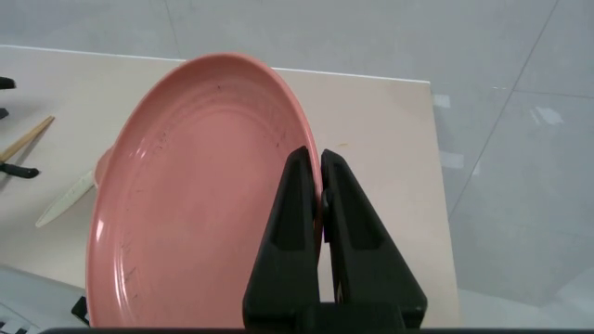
> How much distance separates the camera from pixel (187, 169)?
a: 0.301 m
b: 0.173 m
b: 0.173 m
> Which is nearer to us in this shot, pixel (554, 272) or pixel (445, 166)?
a: pixel (445, 166)
b: pixel (554, 272)
a: pixel (445, 166)
> Depth reading at pixel (310, 163)?
a: 0.110 m
b: 0.054 m
a: 0.110 m
